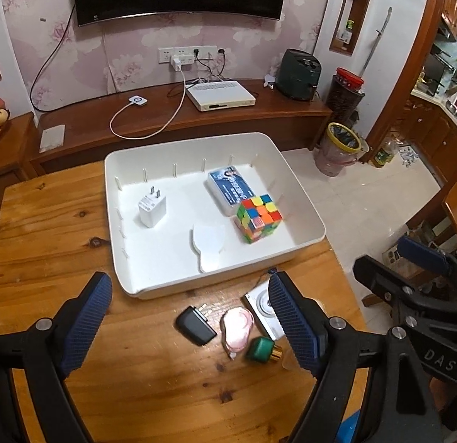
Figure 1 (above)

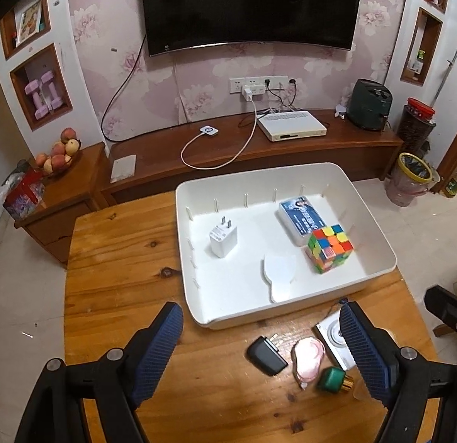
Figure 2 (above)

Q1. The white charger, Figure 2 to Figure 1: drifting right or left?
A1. Left.

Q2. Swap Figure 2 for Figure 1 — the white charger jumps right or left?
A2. Left.

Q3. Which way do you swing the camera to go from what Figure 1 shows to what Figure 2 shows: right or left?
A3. Left.

